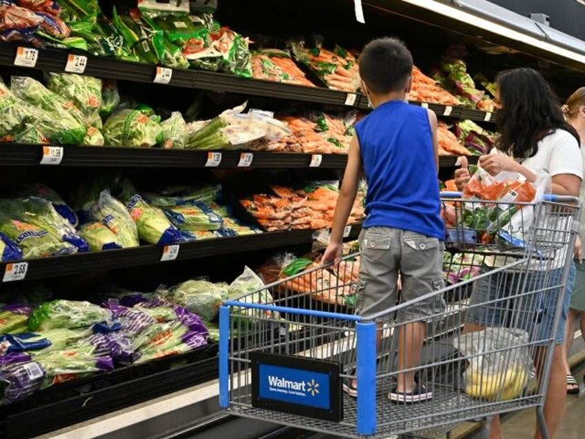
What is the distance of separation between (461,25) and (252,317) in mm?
3872

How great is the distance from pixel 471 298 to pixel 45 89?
5.41ft

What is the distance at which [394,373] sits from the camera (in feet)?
6.99

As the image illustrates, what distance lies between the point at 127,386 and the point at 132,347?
0.50 feet

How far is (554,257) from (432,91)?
3.23m

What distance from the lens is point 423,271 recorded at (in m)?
2.56

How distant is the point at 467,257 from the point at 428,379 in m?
1.34

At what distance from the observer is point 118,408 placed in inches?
122

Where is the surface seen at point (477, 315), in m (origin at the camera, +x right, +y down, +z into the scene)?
(0.59, 0.30, 2.81)

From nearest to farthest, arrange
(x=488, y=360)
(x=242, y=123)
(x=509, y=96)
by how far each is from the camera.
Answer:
(x=488, y=360) < (x=509, y=96) < (x=242, y=123)

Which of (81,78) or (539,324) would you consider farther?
(81,78)

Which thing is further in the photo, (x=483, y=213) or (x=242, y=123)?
(x=242, y=123)

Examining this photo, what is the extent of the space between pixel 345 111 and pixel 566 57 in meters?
2.30

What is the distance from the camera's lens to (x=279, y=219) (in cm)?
426

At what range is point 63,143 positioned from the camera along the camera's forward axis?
3.02 meters

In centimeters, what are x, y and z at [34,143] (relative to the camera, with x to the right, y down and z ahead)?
(-84, -25, 291)

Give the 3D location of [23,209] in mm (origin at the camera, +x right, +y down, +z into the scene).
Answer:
(-964, -36, 3193)

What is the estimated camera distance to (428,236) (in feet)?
8.41

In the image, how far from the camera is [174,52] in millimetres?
3627

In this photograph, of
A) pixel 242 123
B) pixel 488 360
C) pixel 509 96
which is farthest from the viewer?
pixel 242 123

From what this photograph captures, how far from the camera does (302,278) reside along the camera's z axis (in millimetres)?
3961

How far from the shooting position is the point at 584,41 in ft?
23.9

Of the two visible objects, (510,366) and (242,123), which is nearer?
(510,366)
